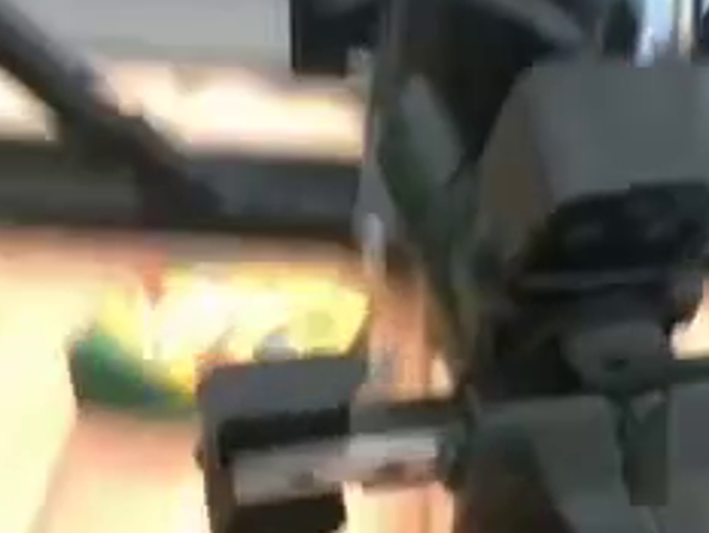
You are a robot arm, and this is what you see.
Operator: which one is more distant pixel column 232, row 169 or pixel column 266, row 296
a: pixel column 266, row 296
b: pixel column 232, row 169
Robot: b
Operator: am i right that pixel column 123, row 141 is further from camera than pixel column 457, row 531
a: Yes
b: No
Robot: a
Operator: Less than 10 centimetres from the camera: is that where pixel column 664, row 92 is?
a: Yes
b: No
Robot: b
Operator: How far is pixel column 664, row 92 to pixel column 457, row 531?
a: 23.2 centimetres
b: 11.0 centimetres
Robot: b
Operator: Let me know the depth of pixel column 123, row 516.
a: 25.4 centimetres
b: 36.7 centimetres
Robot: b
